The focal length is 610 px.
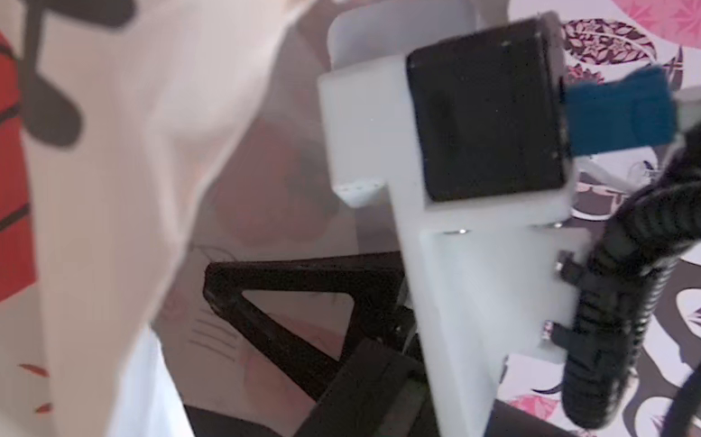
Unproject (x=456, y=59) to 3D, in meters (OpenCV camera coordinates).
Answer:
(0.018, -0.029, 0.129)

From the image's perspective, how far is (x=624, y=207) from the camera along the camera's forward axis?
142 millimetres

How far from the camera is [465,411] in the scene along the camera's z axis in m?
0.15

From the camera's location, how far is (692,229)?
130 millimetres

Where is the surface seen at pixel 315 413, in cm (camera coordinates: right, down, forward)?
(-0.9, 4.2, 14.4)

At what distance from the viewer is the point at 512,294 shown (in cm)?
15.5

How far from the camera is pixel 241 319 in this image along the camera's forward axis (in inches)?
9.36

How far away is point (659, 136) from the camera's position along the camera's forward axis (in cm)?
13.4

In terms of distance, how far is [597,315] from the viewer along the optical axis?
0.15m

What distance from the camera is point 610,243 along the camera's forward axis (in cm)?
14.3

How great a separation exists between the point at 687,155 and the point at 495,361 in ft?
0.18

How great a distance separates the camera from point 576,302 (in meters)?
0.15

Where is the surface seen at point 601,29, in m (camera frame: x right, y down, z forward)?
(0.212, -0.161, 0.654)
